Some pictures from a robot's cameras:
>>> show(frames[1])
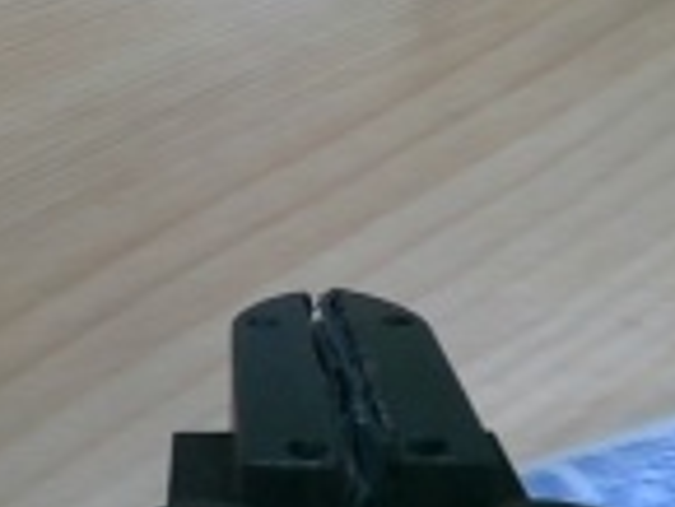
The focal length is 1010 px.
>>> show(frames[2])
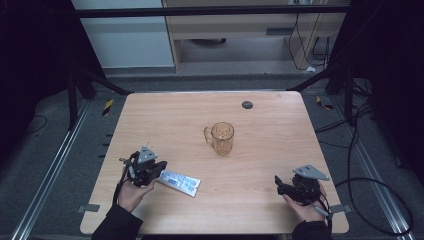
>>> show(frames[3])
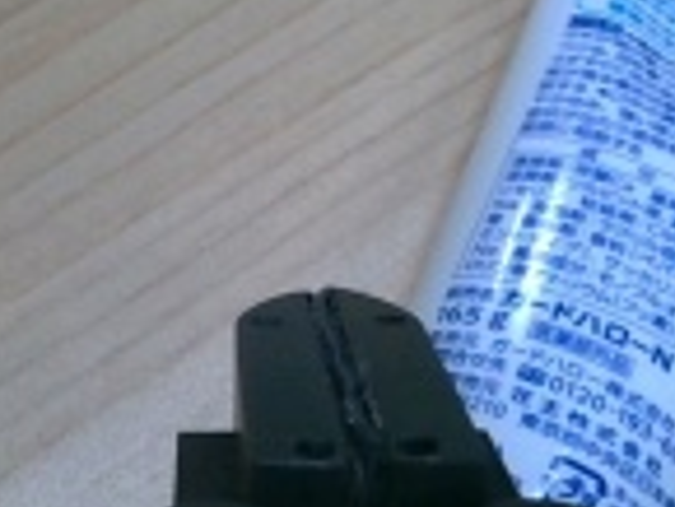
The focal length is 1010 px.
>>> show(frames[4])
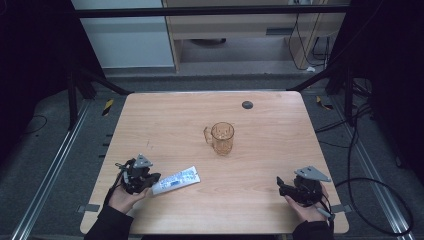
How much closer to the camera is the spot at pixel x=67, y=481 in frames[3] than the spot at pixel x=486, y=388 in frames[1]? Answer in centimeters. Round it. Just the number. 5
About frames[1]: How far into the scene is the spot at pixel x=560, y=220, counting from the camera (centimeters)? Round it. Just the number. 21
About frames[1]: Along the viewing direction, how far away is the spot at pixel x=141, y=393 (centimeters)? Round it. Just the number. 18
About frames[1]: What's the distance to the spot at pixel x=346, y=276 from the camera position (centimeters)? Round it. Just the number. 19
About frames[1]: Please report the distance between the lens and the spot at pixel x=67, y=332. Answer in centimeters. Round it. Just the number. 18
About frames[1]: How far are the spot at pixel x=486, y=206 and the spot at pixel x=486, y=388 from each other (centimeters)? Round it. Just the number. 4
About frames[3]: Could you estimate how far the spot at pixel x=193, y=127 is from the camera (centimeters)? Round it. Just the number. 16
